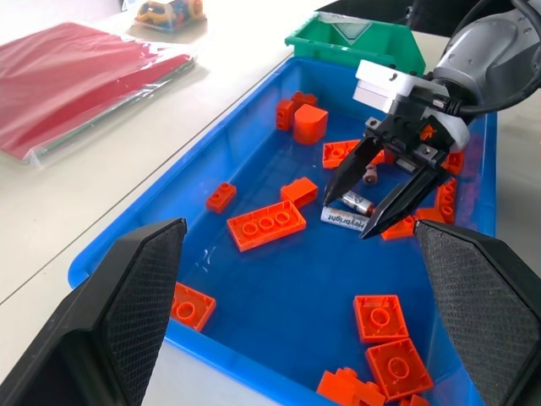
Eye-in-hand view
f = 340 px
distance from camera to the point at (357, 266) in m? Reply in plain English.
Roughly 0.261 m.
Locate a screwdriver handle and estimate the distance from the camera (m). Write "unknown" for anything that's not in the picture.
unknown
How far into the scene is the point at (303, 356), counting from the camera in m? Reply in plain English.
Depth: 0.216 m.
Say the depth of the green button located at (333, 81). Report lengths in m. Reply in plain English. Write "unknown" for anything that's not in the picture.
unknown
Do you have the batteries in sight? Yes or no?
Yes.
